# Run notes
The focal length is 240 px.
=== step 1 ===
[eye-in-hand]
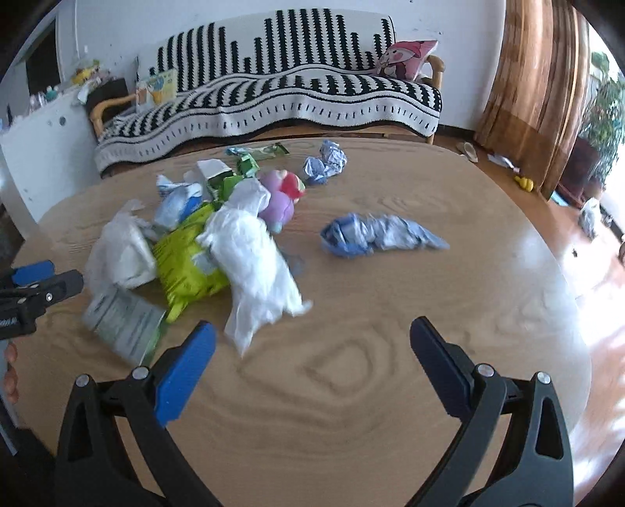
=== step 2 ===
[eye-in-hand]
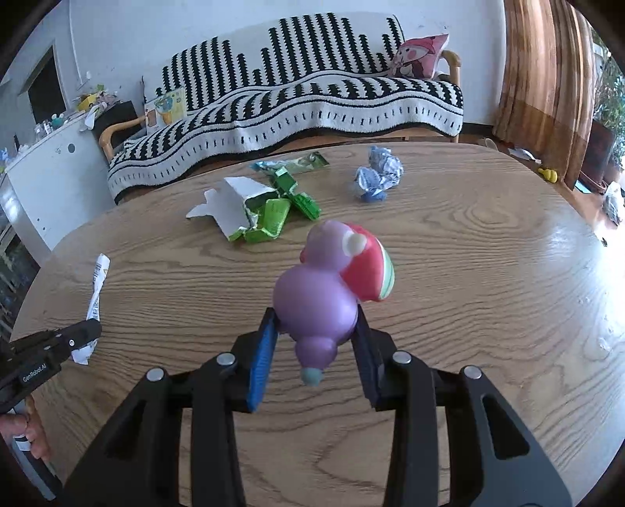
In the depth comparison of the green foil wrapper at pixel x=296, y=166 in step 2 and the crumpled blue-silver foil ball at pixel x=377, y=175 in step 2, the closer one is the crumpled blue-silver foil ball.
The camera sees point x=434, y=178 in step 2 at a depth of 25.7 centimetres.
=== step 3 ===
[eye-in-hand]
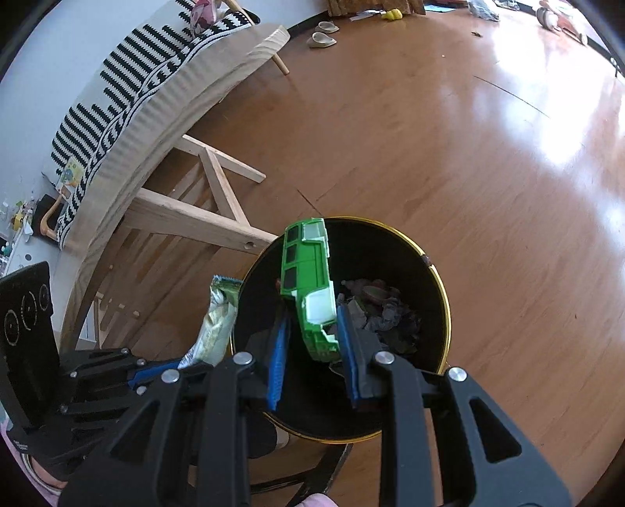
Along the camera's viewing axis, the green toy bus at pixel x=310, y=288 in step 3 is 11.0 centimetres out.
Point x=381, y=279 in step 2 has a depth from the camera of 11.2 centimetres.
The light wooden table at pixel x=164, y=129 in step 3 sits 13.8 centimetres from the camera.
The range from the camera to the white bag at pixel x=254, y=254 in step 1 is 16.7 centimetres.
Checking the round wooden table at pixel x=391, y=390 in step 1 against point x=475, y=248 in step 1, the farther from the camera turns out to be point x=475, y=248 in step 1.
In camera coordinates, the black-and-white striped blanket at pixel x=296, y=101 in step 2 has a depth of 71.0 centimetres.
